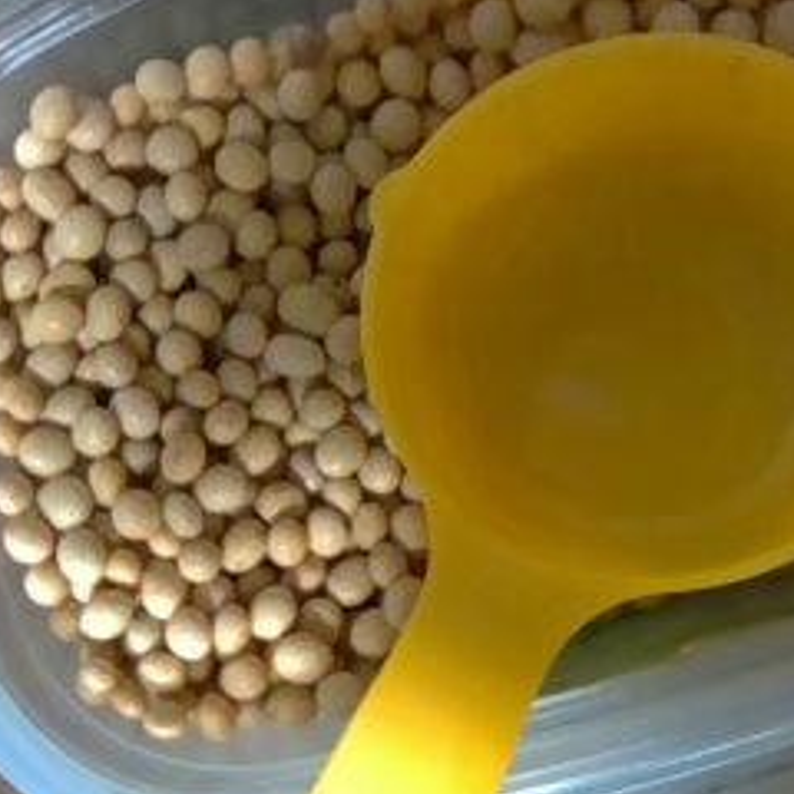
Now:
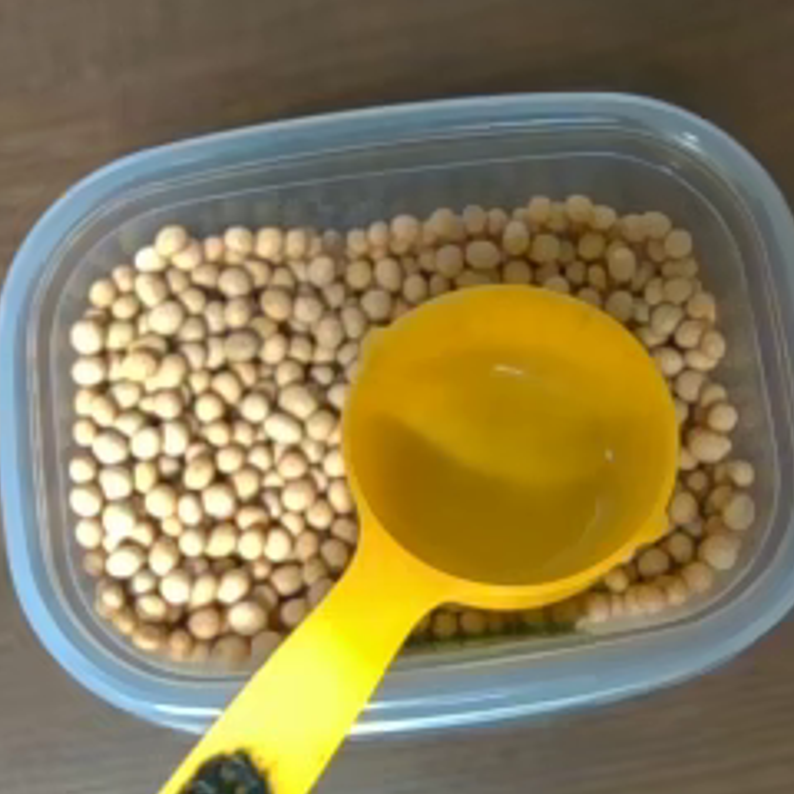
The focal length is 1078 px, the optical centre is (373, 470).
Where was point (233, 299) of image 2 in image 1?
[174, 177]
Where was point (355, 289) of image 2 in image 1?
[358, 108]
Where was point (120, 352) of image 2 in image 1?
[28, 303]
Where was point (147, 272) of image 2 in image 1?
[34, 171]
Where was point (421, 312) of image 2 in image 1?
[459, 126]
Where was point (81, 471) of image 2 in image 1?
[9, 498]
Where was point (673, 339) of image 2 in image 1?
out of view
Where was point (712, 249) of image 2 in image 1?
out of view
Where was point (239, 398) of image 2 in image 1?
[220, 326]
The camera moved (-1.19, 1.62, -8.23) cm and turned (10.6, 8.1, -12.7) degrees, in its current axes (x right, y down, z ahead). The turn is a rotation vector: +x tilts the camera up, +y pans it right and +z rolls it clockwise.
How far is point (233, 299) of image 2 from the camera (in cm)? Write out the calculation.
Same point in image 1: (174, 177)
Lens distortion: small
Without the rotation = (174, 177) rotated by (-10.6, -8.1, 12.7) degrees = (71, 323)
Parallax in x = 71 − 233 = -162 px
Pixels from centre = 71 − 373 = -302 px
Depth = (focal length × move right − pixels from centre × move ahead) ÷ parallax = (1078 × (-1.19) − (-302) × (-8.23)) ÷ (-162) = (-1282.82 − 2485.46) ÷ (-162) = -3768.28 ÷ (-162) = 23.3 cm
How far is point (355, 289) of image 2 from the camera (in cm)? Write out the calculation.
Same point in image 1: (358, 108)
Lens distortion: small
Without the rotation = (358, 108) rotated by (-10.6, -8.1, 12.7) degrees = (265, 305)
Parallax in x = 265 − 355 = -90 px
Pixels from centre = 265 − 373 = -108 px
Depth = (focal length × move right − pixels from centre × move ahead) ÷ parallax = (1078 × (-1.19) − (-108) × (-8.23)) ÷ (-90) = (-1282.82 − 888.84) ÷ (-90) = -2171.66 ÷ (-90) = 24.1 cm
